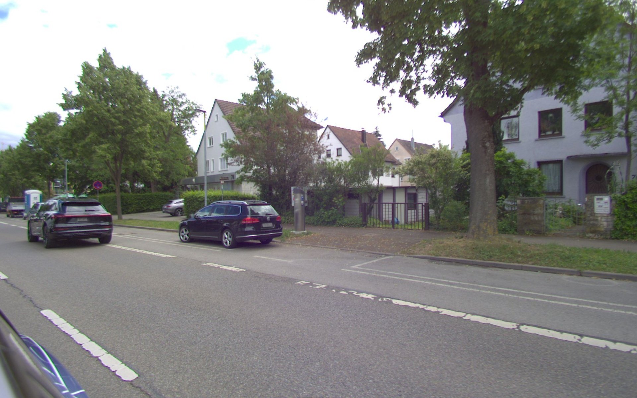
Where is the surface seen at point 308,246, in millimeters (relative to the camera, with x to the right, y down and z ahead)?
(-164, 1578, 10997)

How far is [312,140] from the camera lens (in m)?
18.3

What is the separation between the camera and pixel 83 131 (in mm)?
23672

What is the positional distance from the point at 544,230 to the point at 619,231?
70.6 inches

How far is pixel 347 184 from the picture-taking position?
689 inches

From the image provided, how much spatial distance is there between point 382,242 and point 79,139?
844 inches

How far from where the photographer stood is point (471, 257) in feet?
26.5

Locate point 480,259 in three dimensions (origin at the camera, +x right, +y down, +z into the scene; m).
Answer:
(3.96, 1.41, 7.85)

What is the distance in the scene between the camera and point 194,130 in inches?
1694

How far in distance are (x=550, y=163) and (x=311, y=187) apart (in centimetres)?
1242

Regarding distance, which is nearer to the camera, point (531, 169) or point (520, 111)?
point (520, 111)

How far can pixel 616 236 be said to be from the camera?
375 inches

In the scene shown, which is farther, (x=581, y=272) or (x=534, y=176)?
(x=534, y=176)

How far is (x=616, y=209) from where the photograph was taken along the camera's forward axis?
9523mm

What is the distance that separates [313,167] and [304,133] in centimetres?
265

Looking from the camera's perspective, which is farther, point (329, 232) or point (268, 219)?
point (329, 232)

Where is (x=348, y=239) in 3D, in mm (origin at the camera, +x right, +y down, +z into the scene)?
(1257, 1461, 11815)

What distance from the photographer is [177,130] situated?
37.0m

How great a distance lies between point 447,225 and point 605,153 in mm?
8517

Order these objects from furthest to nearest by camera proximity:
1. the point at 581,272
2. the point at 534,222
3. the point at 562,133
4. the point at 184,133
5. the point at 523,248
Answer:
the point at 184,133 → the point at 562,133 → the point at 534,222 → the point at 523,248 → the point at 581,272

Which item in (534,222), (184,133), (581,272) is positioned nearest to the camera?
(581,272)

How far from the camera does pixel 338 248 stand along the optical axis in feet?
33.9

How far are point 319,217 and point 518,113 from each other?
32.3ft
